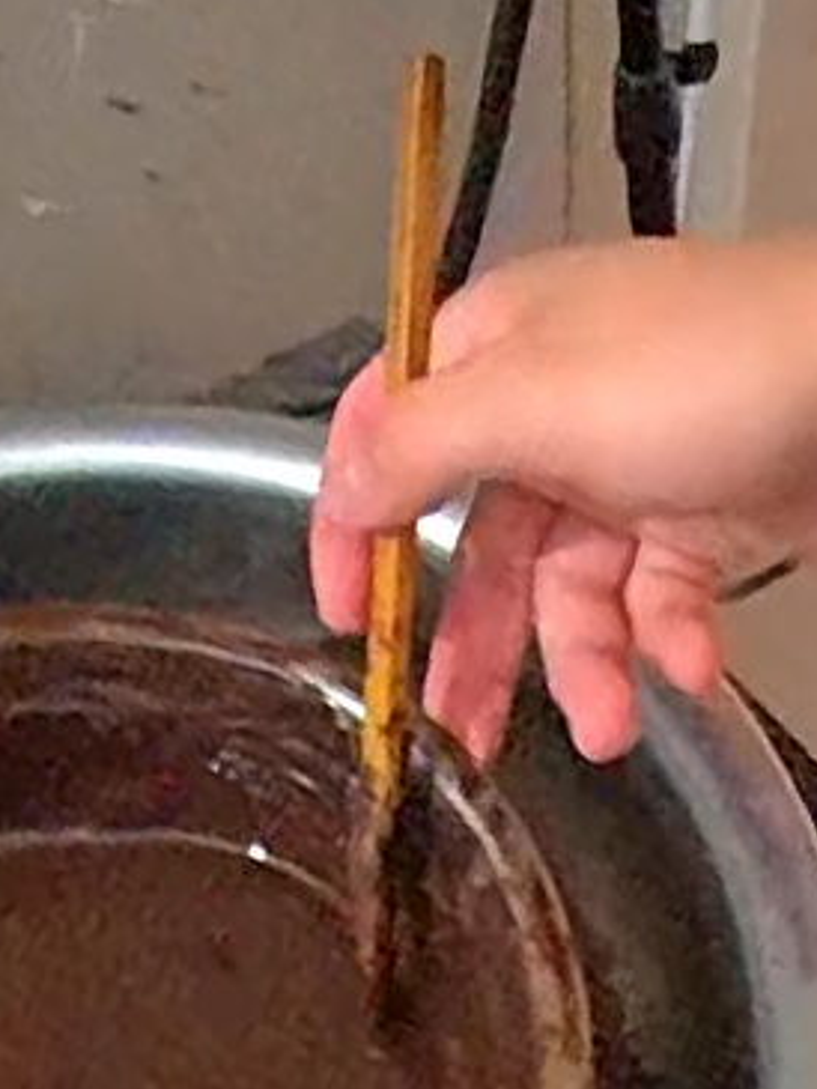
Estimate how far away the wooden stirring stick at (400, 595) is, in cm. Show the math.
Edges: (425, 52), (368, 996)
Physical size ≈ 17.7 cm
Size in the image = √((425 - 368)² + (996 - 52)²) = 946 px
Focal length ≈ 1760 px
Distance = focal length × physical size / size in the image = 1760 × 17.7 / 946 = 32.9 cm
